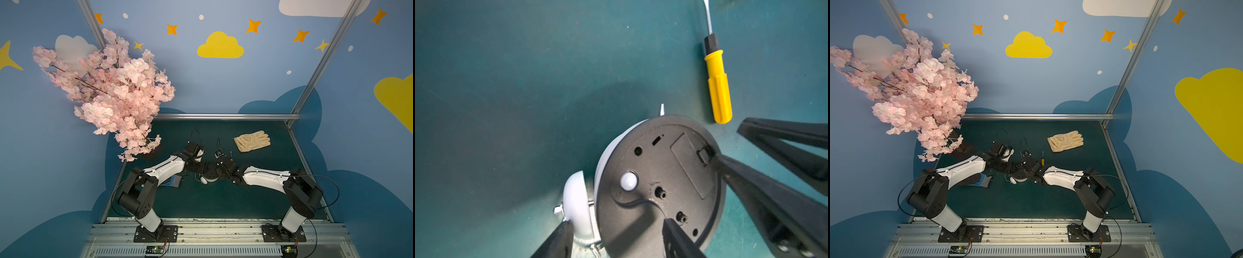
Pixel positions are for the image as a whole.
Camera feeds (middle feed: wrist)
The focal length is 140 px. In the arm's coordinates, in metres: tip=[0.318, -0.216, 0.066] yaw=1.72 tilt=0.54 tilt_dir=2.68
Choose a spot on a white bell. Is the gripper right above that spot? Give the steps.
White bell: pixel (574, 200)
Going straight down, the gripper lands at: (619, 220)
Gap right in the picture ≈ -0.028 m
Gap up in the picture ≈ 0.010 m
Picture right, in the arm's axes = (cos(yaw), sin(yaw)) = (cos(1.72), sin(1.72)) = (-0.149, 0.989)
Picture up, in the arm's axes = (-sin(yaw), cos(yaw)) = (-0.989, -0.149)
Move = gap right · picture right + gap up · picture up = -0.028 · (-0.149, 0.989) + 0.010 · (-0.989, -0.149) = (-0.006, -0.029) m
Target = tip + move = (0.318, -0.216) + (-0.006, -0.029) = (0.312, -0.245) m
Length of the move = √((-0.006)² + (-0.029)²) = 0.030 m
Lined up (within 0.02 m)? 0.030 ≥ 0.02, so no
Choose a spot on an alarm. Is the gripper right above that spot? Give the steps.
Alarm: pixel (650, 160)
Going straight down, the gripper lands at: (619, 220)
Gap right in the picture ≈ 0.024 m
Gap up in the picture ≈ 0.036 m
Picture right, in the arm's axes = (cos(yaw), sin(yaw)) = (cos(1.72), sin(1.72)) = (-0.149, 0.989)
Picture up, in the arm's axes = (-sin(yaw), cos(yaw)) = (-0.989, -0.149)
Move = gap right · picture right + gap up · picture up = 0.024 · (-0.149, 0.989) + 0.036 · (-0.989, -0.149) = (-0.039, 0.018) m
Target = tip + move = (0.318, -0.216) + (-0.039, 0.018) = (0.279, -0.198) m
Length of the move = √((-0.039)² + 0.018²) = 0.043 m
Lined up (within 0.02 m)? 0.043 ≥ 0.02, so no
